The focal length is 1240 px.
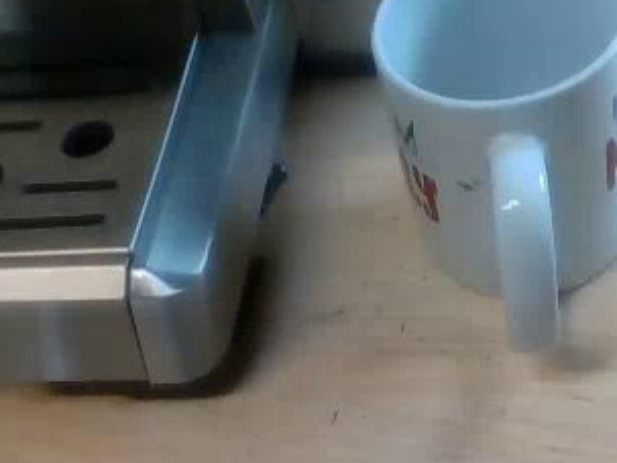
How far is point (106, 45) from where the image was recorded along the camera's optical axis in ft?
1.583

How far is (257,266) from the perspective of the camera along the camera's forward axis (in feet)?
1.532

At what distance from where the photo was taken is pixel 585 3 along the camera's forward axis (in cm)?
39.9

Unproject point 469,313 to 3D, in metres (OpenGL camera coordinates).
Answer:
(0.056, -0.028, -0.429)

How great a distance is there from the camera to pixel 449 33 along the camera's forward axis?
42.2 centimetres

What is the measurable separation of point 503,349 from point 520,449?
4.0cm

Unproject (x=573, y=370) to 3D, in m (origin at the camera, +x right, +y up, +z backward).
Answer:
(0.087, -0.046, -0.403)

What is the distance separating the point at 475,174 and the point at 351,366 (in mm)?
87

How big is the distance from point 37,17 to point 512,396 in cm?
23.8

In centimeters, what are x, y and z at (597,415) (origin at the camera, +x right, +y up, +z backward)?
(9.2, -5.8, -39.0)

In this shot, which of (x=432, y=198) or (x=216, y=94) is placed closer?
(x=432, y=198)

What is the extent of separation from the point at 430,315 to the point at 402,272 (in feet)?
0.076

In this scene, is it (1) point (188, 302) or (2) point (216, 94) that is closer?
(1) point (188, 302)

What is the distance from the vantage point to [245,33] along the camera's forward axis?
1.548 feet

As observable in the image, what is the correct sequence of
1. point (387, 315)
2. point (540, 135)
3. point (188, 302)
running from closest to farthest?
point (540, 135) < point (188, 302) < point (387, 315)

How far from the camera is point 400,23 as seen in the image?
0.405 m

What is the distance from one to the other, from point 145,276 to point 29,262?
43mm

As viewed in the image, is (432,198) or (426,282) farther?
(426,282)

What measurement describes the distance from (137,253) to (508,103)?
0.129 m

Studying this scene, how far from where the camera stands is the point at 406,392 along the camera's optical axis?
41.3 centimetres

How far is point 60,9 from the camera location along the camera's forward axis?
490mm

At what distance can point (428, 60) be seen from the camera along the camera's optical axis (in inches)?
16.54

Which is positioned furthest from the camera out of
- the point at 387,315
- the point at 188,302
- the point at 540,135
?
the point at 387,315
